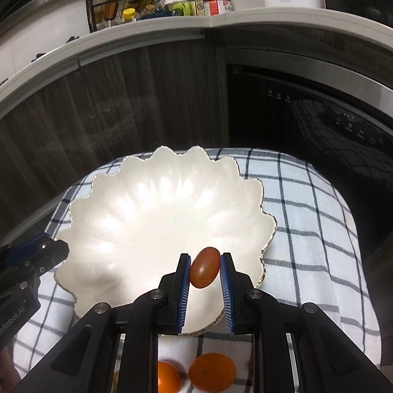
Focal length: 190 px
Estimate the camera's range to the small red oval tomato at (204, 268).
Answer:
Around 10.9 centimeters
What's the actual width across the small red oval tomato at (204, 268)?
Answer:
Around 1.7 centimeters
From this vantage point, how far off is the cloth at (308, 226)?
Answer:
Around 24.8 centimeters
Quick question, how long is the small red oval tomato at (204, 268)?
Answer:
Around 2.9 centimeters
